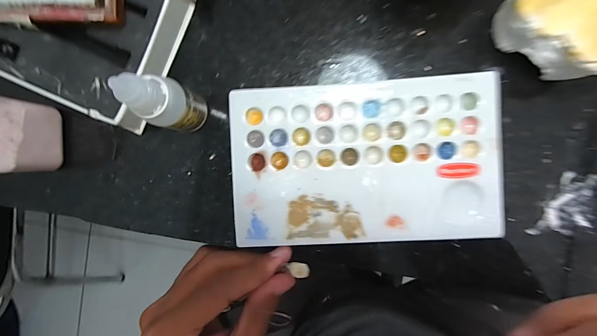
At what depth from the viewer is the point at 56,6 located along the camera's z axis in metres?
0.16

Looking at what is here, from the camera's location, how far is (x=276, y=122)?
0.599 ft

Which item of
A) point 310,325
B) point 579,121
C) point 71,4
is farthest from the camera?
point 310,325

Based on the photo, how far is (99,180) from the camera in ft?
0.66

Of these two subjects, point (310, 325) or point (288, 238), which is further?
point (310, 325)

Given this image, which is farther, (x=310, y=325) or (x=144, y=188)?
(x=310, y=325)

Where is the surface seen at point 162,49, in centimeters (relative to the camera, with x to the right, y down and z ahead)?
(-8.1, -7.0, 18.2)

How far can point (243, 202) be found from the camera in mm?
185

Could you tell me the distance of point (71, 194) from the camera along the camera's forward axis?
0.20 m

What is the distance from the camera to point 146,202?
199 mm

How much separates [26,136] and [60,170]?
0.03 metres

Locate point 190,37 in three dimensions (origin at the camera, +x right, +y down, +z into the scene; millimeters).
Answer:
(-69, -84, 196)

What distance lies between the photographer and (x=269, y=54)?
19.2cm

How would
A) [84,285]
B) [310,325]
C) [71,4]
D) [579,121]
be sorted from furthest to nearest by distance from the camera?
1. [84,285]
2. [310,325]
3. [579,121]
4. [71,4]

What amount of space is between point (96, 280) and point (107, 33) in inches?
46.24

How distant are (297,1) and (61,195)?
19.7 cm

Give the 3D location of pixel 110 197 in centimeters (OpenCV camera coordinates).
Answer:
(-12.3, 1.9, 20.0)

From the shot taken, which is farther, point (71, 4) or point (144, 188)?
point (144, 188)

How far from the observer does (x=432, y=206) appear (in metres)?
0.18

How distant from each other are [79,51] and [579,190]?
304 mm

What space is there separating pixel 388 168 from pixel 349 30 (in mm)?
88

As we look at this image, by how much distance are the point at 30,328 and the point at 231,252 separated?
4.143 ft

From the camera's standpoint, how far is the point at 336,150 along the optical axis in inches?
7.12
